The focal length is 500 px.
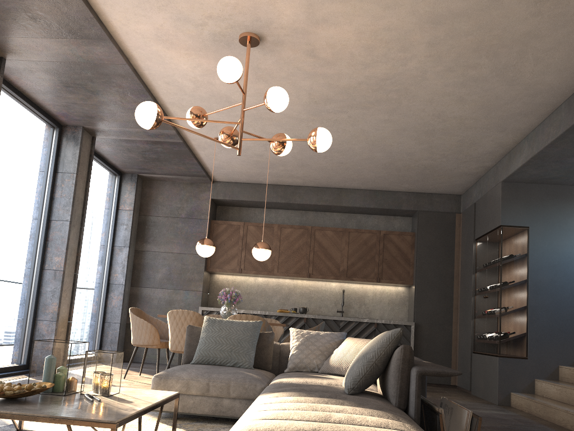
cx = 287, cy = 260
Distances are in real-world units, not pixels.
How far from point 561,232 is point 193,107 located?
15.5 feet

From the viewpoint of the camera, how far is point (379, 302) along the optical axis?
833cm

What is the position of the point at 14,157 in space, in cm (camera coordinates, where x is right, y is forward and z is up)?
(-292, 531, 111)

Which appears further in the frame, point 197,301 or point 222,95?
point 197,301

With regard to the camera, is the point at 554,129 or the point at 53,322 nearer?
the point at 554,129

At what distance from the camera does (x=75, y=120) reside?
19.6 feet

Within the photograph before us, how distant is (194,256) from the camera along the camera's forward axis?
320 inches

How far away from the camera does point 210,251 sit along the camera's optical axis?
6.06 m

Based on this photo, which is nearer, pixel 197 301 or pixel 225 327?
pixel 225 327

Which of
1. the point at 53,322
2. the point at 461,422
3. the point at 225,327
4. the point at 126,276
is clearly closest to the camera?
the point at 461,422

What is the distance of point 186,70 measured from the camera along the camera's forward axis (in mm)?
4674

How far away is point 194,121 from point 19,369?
3.53 metres

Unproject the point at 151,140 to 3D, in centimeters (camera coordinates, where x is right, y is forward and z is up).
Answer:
(-176, 645, 157)

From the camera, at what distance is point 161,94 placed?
5197 mm

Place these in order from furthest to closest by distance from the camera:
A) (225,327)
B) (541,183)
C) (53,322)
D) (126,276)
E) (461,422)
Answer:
(126,276) → (541,183) → (53,322) → (225,327) → (461,422)

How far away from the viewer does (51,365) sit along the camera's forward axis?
2476 millimetres

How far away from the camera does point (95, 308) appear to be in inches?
294

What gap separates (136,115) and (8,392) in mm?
1984

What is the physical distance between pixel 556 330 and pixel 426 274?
7.28 feet

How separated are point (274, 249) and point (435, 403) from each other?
12.0ft

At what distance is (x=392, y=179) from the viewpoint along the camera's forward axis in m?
7.47

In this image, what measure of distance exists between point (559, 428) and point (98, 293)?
6.25m

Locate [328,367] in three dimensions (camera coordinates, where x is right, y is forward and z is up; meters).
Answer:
(0.33, 4.00, -0.86)
